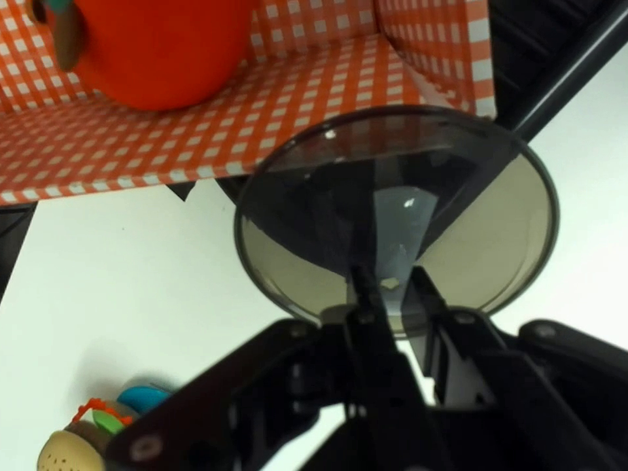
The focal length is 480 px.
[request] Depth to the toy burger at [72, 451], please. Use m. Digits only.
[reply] 0.330
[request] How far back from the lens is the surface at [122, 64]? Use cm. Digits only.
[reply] 19.4
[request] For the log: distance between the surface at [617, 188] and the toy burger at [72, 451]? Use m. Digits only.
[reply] 0.368
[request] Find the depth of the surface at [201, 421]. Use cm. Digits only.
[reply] 9.0
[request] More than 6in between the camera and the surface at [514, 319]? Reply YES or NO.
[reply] YES.
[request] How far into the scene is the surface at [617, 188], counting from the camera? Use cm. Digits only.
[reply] 22.3
